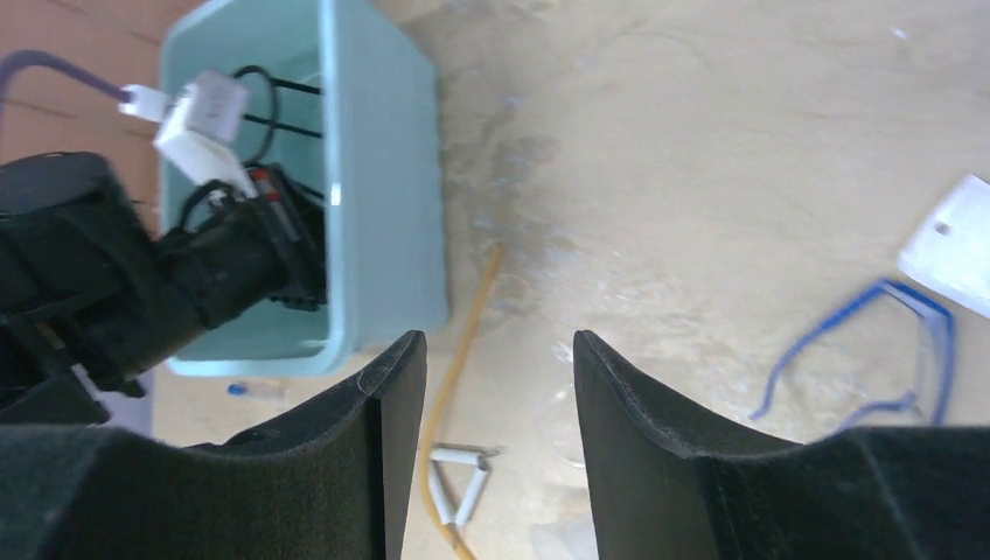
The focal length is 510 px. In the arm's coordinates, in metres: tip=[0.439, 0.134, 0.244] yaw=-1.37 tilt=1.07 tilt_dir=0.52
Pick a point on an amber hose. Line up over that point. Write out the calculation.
Amber hose: at (455, 368)
Spot straight below the gripper: (671, 336)
Error right in the picture ~ -0.181 m
Error up in the picture ~ -0.027 m
Picture right, in the arm's axes = (cos(yaw), sin(yaw)) = (cos(-1.37), sin(-1.37)) = (0.199, -0.980)
Picture up, in the arm's axes = (-sin(yaw), cos(yaw)) = (0.980, 0.199)
Move = error right * picture right + error up * picture up = -0.181 * (0.199, -0.980) + (-0.027) * (0.980, 0.199) = (-0.062, 0.172) m
Goal = tip + move = (0.439, 0.134) + (-0.062, 0.172) = (0.377, 0.306) m
Distance to move = sqrt((-0.062)**2 + 0.172**2) = 0.183 m
Lined up before moving (within 0.02 m)? 0.183 >= 0.02, so no
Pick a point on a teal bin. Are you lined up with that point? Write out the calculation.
Teal bin: at (325, 43)
Spot straight below the gripper: (671, 336)
Error right in the picture ~ -0.175 m
Error up in the picture ~ 0.186 m
Picture right, in the arm's axes = (cos(yaw), sin(yaw)) = (cos(-1.37), sin(-1.37)) = (0.199, -0.980)
Picture up, in the arm's axes = (-sin(yaw), cos(yaw)) = (0.980, 0.199)
Move = error right * picture right + error up * picture up = -0.175 * (0.199, -0.980) + 0.186 * (0.980, 0.199) = (0.147, 0.209) m
Goal = tip + move = (0.439, 0.134) + (0.147, 0.209) = (0.586, 0.343) m
Distance to move = sqrt(0.147**2 + 0.209**2) = 0.256 m
Lined up (within 0.02 m)? 0.256 >= 0.02, so no
